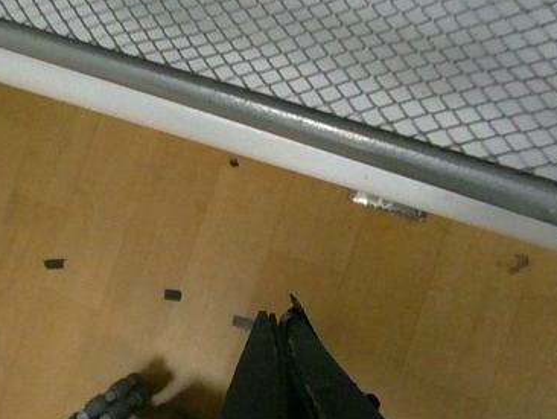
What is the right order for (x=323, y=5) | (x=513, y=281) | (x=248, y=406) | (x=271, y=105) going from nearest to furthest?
(x=248, y=406) < (x=271, y=105) < (x=323, y=5) < (x=513, y=281)

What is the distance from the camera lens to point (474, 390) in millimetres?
892

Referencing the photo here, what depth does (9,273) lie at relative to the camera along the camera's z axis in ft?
3.51

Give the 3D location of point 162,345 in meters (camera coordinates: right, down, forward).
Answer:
(-0.193, 0.224, 0.995)

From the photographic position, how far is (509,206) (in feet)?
0.36

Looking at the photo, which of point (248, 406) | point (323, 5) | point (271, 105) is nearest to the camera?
point (248, 406)

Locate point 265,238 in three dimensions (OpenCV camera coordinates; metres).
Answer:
(-0.023, 0.045, 0.967)

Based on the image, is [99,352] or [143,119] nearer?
[143,119]

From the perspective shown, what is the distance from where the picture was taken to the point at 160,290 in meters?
1.00

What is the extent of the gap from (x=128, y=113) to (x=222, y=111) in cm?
10.5

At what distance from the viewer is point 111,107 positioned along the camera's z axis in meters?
0.21

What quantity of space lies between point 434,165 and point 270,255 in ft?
2.81

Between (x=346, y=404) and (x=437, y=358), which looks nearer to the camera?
(x=346, y=404)

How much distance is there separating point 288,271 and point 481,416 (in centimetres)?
33.3

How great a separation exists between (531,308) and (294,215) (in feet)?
1.16

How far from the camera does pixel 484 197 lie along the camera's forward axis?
0.11 m

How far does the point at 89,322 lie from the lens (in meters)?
1.03

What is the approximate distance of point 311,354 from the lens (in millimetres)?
88

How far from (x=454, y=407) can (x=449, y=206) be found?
0.78 metres

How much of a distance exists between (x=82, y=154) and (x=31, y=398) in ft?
1.46

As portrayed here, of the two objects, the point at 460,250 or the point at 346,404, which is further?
the point at 460,250

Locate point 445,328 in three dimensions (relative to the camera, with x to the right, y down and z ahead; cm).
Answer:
(23.4, 16.8, 90.5)

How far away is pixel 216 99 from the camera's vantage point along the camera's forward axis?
4.71 inches
